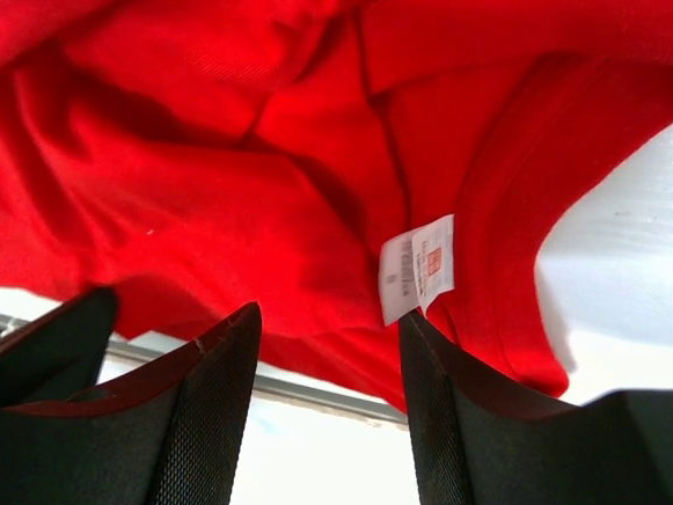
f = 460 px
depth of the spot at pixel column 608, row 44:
81mm
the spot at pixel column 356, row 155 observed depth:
128mm
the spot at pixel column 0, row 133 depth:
144mm
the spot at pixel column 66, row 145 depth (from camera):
131mm
